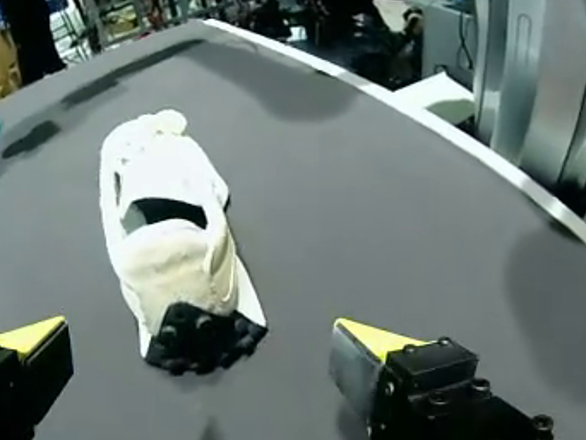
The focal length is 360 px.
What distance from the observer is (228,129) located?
1.511 feet

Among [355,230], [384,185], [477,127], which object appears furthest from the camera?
[477,127]

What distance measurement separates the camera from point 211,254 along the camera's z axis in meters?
0.191

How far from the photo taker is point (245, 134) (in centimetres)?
44.9

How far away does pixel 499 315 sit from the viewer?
0.246 metres

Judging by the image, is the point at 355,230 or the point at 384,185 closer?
the point at 355,230

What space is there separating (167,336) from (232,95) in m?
0.438

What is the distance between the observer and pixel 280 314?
0.874 feet

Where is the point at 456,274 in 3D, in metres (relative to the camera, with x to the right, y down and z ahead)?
(0.138, 0.046, 0.278)

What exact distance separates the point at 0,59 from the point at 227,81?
2903 mm

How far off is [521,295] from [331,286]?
166 mm

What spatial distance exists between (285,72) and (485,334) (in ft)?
1.668

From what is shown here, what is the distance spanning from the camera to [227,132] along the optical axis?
1.494 feet

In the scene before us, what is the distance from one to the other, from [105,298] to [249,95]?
0.376 m

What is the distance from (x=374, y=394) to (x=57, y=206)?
42.5cm

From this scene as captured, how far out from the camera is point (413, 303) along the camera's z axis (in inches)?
10.40

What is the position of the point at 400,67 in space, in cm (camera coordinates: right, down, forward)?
(74.4, -97.4, 217.8)

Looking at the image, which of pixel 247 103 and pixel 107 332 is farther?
pixel 247 103

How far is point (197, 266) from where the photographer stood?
7.19 inches

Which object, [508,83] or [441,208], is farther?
[508,83]

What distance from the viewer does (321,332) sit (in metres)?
0.253

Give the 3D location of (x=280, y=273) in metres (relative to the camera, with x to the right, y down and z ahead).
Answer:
(-0.010, 0.043, 0.294)

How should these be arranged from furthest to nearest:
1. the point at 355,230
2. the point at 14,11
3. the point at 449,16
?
the point at 14,11, the point at 449,16, the point at 355,230
